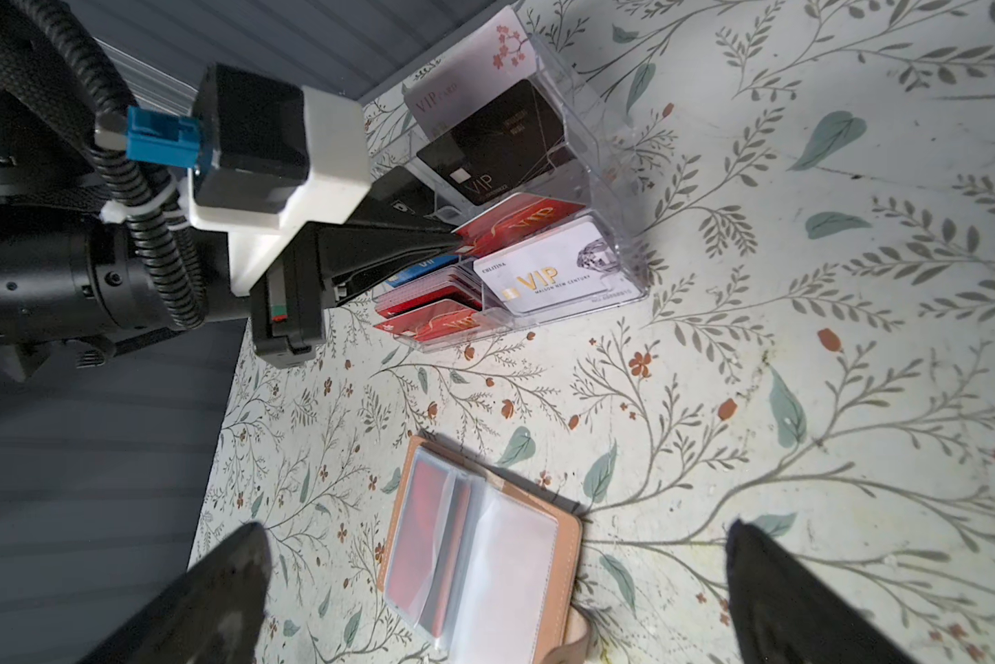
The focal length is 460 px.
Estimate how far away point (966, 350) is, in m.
0.165
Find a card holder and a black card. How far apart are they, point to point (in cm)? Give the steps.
Card holder: at (480, 563), depth ≈ 27.3 cm
Black card: at (507, 142), depth ≈ 25.7 cm
Gap across the image ≈ 22.8 cm
Depth gap = 27.3 − 25.7 = 1.6 cm
Total distance = √(gap across the image² + depth gap²) = √(22.8² + 1.6²) = 22.9 cm
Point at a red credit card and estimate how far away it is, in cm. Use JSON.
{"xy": [526, 211], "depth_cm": 26.1}
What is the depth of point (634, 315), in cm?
26.0
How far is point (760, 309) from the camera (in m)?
0.215
